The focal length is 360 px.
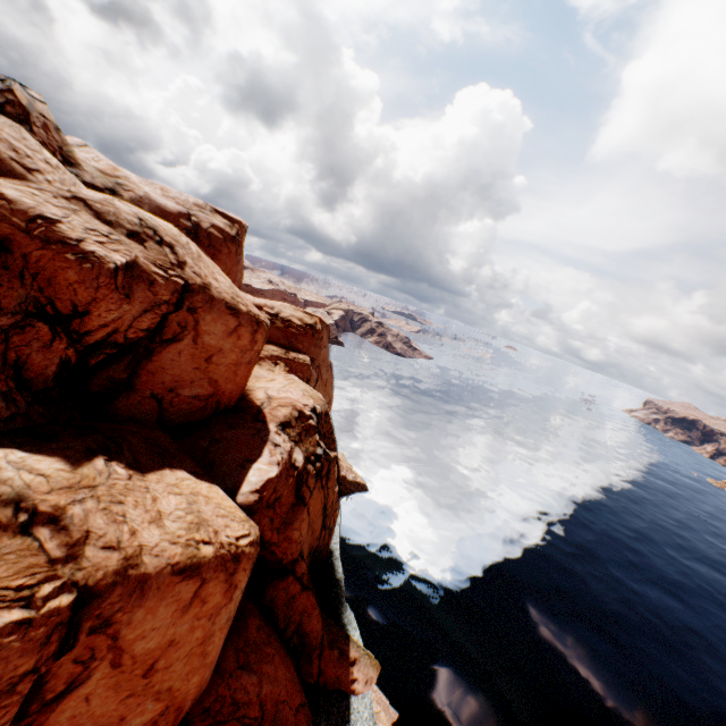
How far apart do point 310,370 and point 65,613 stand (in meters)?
34.7

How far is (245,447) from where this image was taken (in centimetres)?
2441

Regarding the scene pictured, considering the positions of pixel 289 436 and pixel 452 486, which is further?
pixel 452 486

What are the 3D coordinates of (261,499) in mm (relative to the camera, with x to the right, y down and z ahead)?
(-6013, 8096, 21500)

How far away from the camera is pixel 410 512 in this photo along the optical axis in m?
47.9

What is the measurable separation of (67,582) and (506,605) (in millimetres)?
40269

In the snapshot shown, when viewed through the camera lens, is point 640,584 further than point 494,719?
Yes

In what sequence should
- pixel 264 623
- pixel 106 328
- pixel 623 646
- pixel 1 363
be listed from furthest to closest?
1. pixel 623 646
2. pixel 264 623
3. pixel 106 328
4. pixel 1 363

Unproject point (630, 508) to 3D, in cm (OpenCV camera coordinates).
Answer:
(5372, 2931, 7300)

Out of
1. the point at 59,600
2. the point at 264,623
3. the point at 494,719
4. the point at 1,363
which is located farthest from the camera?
the point at 494,719

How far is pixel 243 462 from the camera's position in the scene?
76.3 feet

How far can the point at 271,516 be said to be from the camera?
23.4 metres

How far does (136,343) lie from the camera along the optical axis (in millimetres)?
20938

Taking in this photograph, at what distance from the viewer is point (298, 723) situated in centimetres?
2064

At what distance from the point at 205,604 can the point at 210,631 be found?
1577 mm

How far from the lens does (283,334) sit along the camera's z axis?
45.3 meters

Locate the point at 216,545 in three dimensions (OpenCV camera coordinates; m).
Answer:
(-6.62, 8.21, 16.36)

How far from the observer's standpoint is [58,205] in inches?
693

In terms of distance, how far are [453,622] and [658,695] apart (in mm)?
19871

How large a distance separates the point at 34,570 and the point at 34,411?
751 centimetres

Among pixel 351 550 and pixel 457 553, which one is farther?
pixel 457 553

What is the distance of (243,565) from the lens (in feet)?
57.1

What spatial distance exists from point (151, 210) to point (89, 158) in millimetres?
4485
